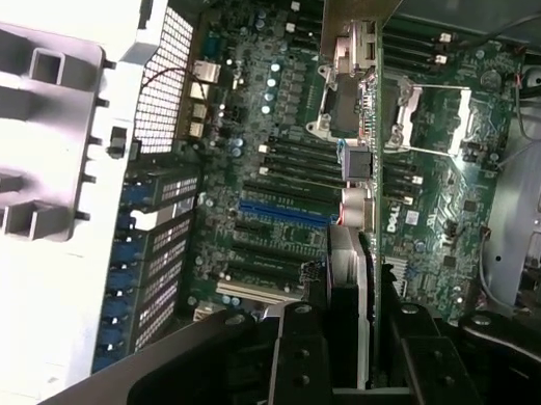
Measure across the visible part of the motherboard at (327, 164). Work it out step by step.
True span ~ 29.7 cm
Opposite edges: (192, 141), (493, 192)
Span in pixels = sqrt((493 - 192)**2 + (192 - 141)**2) = 305 px
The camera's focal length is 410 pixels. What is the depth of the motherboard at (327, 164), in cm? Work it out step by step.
Depth = focal length * true span / span in pixels = 410 * 29.7 / 305 = 39.9 cm
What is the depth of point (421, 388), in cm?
7.8
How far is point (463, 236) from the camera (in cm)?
40.2
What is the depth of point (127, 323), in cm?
29.6
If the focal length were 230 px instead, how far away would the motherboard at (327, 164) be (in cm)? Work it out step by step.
Depth = focal length * true span / span in pixels = 230 * 29.7 / 305 = 22.4 cm
